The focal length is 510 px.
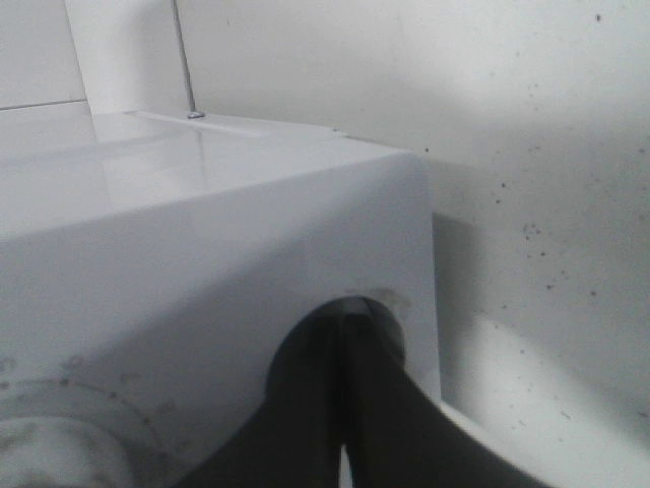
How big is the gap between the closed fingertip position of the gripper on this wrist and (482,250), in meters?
0.048

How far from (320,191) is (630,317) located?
62mm

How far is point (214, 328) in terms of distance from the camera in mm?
94

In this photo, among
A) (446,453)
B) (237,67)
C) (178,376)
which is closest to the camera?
(446,453)

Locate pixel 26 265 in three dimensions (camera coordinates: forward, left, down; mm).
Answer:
(78, 45, 6)

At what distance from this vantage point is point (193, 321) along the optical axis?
9.1 cm

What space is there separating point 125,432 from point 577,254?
0.091 meters

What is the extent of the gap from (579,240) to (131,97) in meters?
0.482

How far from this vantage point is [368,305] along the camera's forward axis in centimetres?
11.0

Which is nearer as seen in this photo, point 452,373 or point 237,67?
point 452,373

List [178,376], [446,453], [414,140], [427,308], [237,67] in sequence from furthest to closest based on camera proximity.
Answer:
[237,67]
[414,140]
[427,308]
[178,376]
[446,453]

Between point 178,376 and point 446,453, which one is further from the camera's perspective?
point 178,376

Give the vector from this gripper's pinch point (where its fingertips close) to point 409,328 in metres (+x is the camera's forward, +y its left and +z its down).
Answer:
(0.002, -0.015, -0.015)

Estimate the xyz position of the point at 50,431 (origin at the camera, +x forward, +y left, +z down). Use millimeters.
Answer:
(79, 42, 32)

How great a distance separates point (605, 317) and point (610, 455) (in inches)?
1.15

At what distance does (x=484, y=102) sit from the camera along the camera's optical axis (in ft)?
0.381

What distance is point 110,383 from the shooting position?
0.086m

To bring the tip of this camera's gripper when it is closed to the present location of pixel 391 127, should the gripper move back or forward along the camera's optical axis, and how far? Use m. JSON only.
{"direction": "forward", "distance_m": 0.033}

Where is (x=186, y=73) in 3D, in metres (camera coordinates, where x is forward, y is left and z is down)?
(0.327, 0.089, -0.097)

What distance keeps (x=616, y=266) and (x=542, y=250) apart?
1.6 centimetres

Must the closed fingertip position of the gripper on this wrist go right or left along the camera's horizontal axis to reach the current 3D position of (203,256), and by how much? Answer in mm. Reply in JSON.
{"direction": "left", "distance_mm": 27}

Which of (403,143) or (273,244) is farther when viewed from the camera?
(403,143)

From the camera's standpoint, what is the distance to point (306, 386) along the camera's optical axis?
86 mm

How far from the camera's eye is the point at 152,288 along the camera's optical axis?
0.087m

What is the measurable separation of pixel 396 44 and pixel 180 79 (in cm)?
23.9

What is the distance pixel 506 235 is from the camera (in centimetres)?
11.8

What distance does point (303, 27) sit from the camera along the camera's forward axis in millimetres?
185
